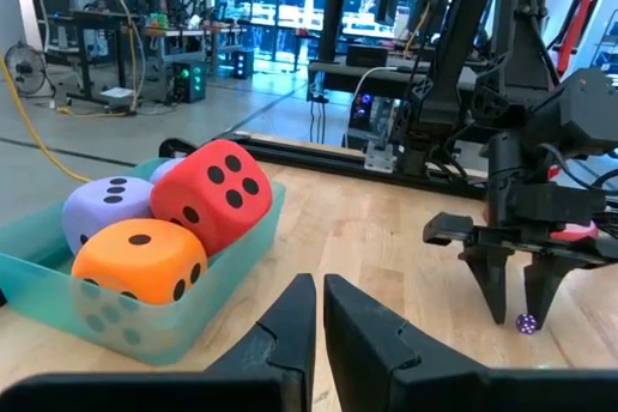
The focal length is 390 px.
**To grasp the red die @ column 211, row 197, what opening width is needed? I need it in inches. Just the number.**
3.5

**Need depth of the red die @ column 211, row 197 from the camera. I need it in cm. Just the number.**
31.4

